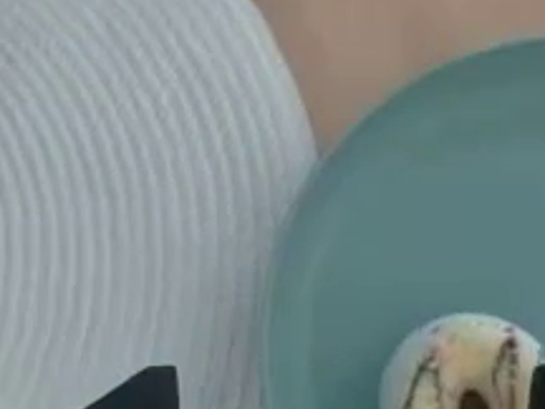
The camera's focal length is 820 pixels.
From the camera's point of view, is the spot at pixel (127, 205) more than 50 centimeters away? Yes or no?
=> no
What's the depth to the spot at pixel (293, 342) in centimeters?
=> approx. 22.9 centimeters
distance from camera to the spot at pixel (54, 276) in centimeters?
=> approx. 24.5 centimeters
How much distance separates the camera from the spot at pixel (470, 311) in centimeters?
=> approx. 22.9 centimeters
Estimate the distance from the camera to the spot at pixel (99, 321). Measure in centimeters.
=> approx. 23.9 centimeters
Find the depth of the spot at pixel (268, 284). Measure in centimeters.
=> approx. 22.8 centimeters
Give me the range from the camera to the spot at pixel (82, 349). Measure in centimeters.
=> approx. 23.6 centimeters
